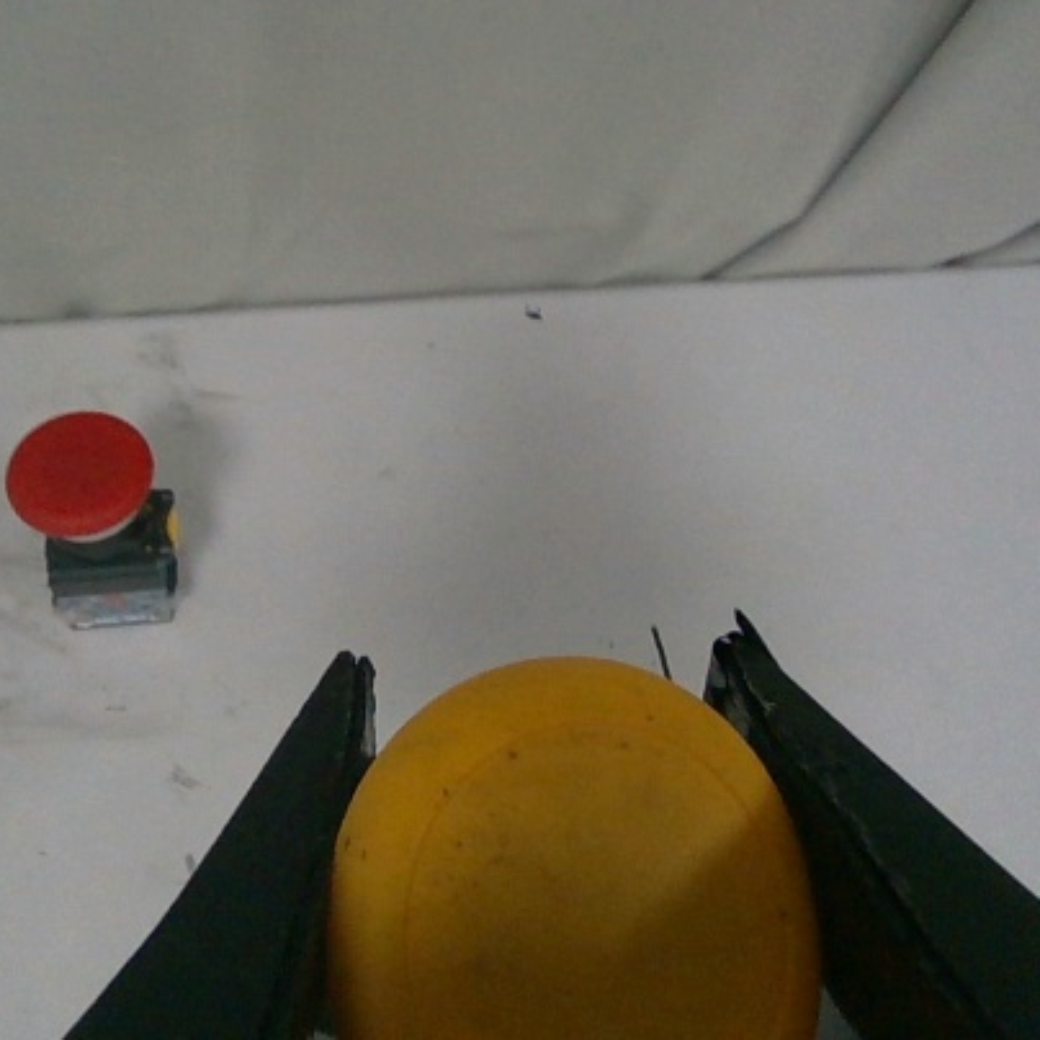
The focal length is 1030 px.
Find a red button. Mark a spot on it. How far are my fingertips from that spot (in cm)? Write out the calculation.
Where the fingertips would meet: at (499, 664), depth ≈ 10.0 cm
Red button: at (83, 472), depth ≈ 27.0 cm
Forward = object depth - fingertip depth = 27.0 - 10.0 = 17.0 cm
Right of the fingertips ≈ -9.6 cm
Down from the fingertips ≈ -1.3 cm
Straight-line distance = √(forward² + right² + down²) = √(17.0² + (-9.6)² + (-1.3)²) = 19.6 cm
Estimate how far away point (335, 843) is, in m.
0.075
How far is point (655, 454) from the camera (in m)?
0.379
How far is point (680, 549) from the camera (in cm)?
35.9
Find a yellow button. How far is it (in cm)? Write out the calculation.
Location: (567, 853)
Edge pixels: (338, 849), (799, 849)
Apparent size = 799 - 338 = 461 px
True size ≈ 3.2 cm
Distance from the camera = focal length · true size / apparent size = 1030 · 3.2 / 461 = 7.1 cm
